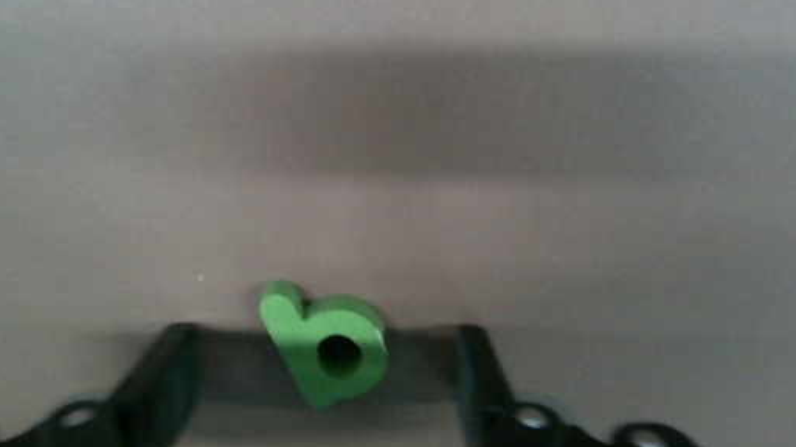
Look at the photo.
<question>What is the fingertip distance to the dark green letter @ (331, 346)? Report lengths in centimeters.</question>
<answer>1.6</answer>
